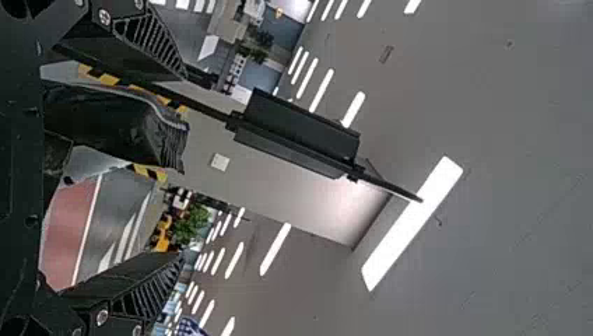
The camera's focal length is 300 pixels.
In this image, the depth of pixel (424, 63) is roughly 3.1 metres.
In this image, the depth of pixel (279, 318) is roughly 4.1 metres.
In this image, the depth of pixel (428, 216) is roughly 2.2 metres.
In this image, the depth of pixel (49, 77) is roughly 1.8 metres.
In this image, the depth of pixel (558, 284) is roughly 1.3 metres.
